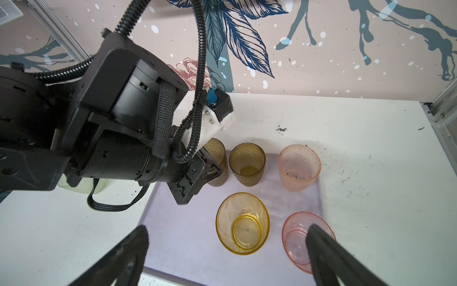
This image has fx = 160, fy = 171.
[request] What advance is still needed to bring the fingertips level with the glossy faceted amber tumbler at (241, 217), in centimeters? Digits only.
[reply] 16.5
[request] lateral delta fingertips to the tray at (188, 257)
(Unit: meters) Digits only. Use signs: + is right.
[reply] -0.075
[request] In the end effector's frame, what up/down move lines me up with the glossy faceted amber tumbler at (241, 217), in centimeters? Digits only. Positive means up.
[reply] -19.3
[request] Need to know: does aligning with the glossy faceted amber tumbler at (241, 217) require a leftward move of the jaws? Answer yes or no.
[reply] No
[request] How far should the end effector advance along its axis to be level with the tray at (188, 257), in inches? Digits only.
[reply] 4.8
